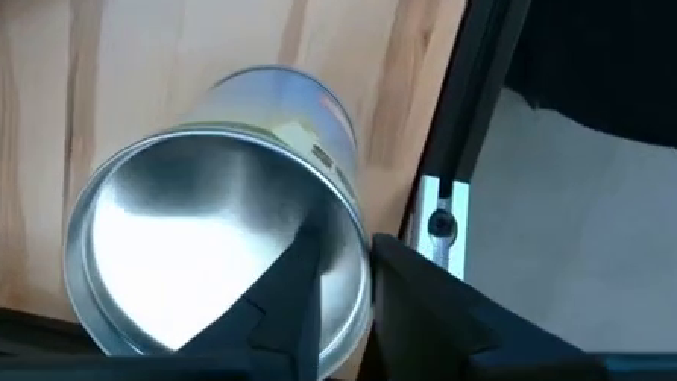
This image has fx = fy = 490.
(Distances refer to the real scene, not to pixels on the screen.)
I'm wondering how far the point at <269, 240> is from the point at <31, 41>.
=> 14.1 cm
The point at <155, 219> or the point at <260, 339>: which one is farther away from the camera?
=> the point at <155, 219>
what's the real distance the point at <260, 339> to the point at <360, 140>
=> 14.2 cm
Looking at this photo, what's the depth of the point at <131, 120>?
=> 19.0 cm
Camera distance of the point at <251, 234>?
=> 10.7 cm
What's the distance from my viewpoint to the point at <360, 140>?
=> 19.8 cm
Which is further into the scene, the point at <269, 240> or the point at <31, 41>?
=> the point at <31, 41>
